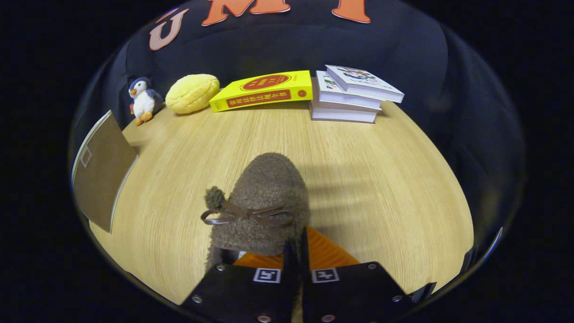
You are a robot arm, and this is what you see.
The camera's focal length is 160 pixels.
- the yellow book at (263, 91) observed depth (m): 0.334
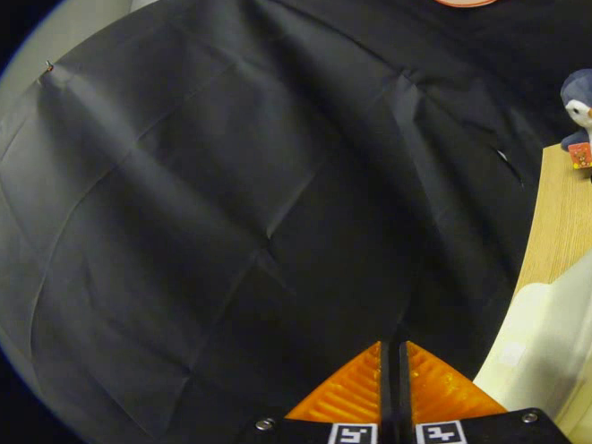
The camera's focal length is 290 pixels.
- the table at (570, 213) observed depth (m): 0.346
